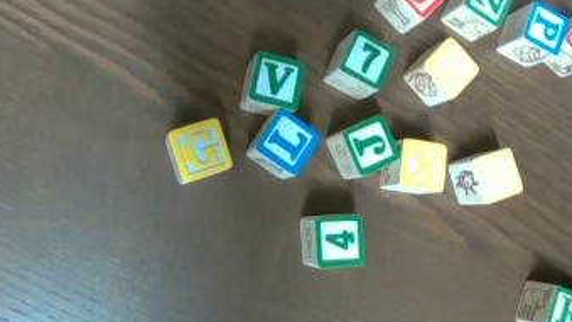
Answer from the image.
Query: Tell me the distance from the viewpoint to point (252,4). Report lengths in inches. Digits only.
Result: 14.1
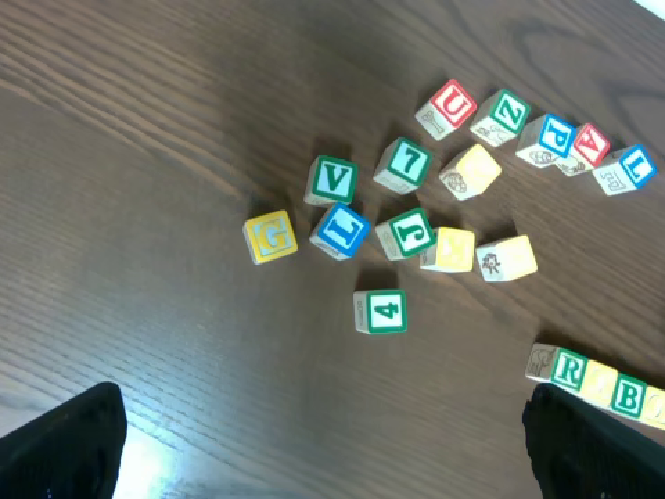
Query: Tell me the distance from the viewpoint to point (262,153). Report lengths in inches. Digits only.
Result: 13.5
